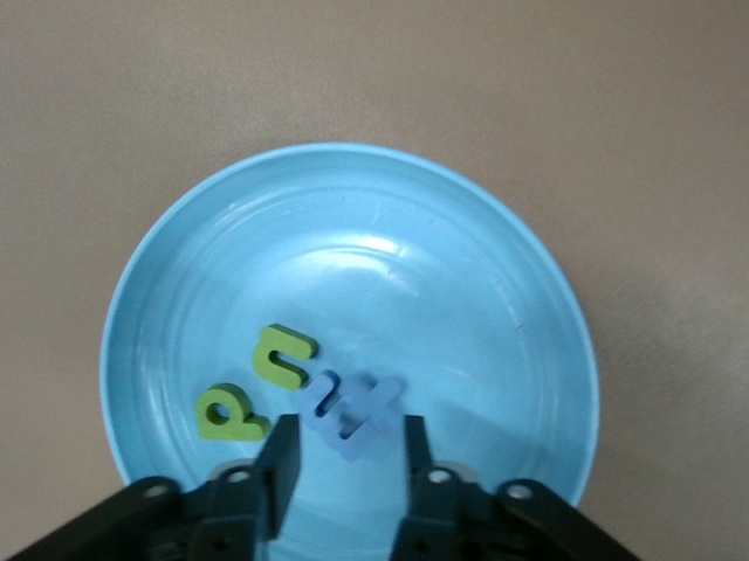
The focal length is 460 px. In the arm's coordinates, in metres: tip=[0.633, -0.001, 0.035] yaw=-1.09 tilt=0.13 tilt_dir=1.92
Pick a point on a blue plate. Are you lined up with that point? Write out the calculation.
Blue plate: pixel (468, 269)
Going straight down, the gripper lands at: (363, 426)
Offset right in the picture ≈ 0.044 m
Offset up in the picture ≈ 0.066 m
Picture right, in the arm's axes = (cos(yaw), sin(yaw)) = (cos(-1.09), sin(-1.09)) = (0.462, -0.887)
Picture up, in the arm's axes = (-sin(yaw), cos(yaw)) = (0.887, 0.462)
Move = offset right × picture right + offset up × picture up = 0.044 × (0.462, -0.887) + 0.066 × (0.887, 0.462) = (0.079, -0.009) m
Target = tip + move = (0.633, -0.001) + (0.079, -0.009) = (0.712, -0.010) m
Distance to move = √(0.079² + (-0.009)²) = 0.080 m
Lined up (within 0.02 m)? 0.080 ≥ 0.02, so no
